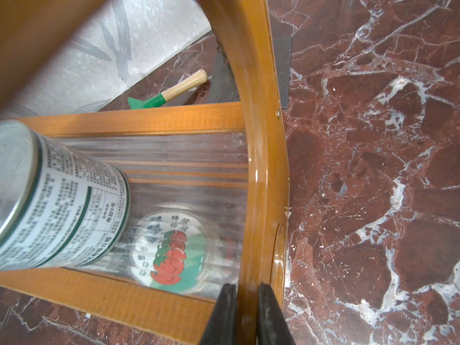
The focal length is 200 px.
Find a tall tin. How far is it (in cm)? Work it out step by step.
Location: (49, 198)
Endpoints: (49, 139), (49, 267)
Apparent span = 267 − 139 = 128 px
Physical span ≈ 6.9 cm
Depth = focal length × physical span / apparent span = 200 × 6.9 / 128 = 10.8 cm
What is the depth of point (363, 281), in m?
0.226
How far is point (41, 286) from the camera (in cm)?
12.2
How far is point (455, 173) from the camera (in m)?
0.236
